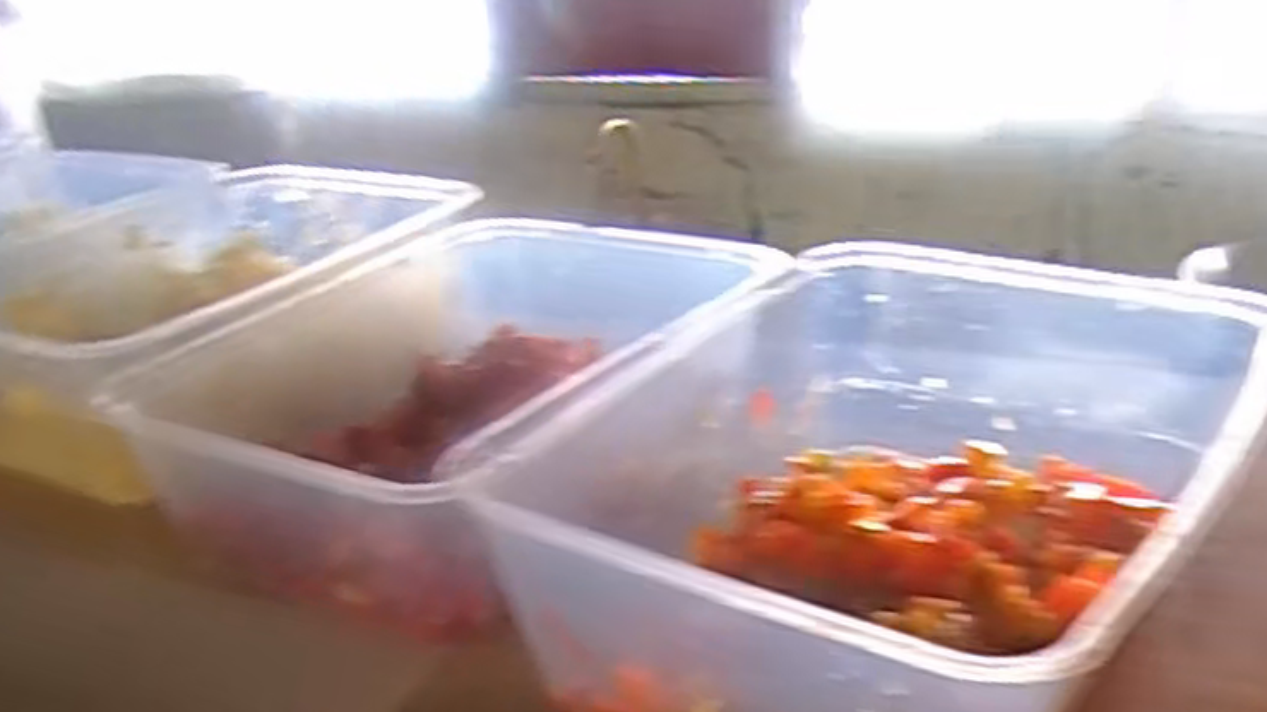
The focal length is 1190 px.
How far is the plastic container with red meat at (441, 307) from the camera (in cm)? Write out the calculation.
Endpoints: (182, 530), (788, 258)
True size ≈ 18.1 cm
Apparent size = sqrt((788 - 182)^2 + (530 - 258)^2) = 664 px
Depth = focal length * true size / apparent size = 1190 * 18.1 / 664 = 32.4 cm
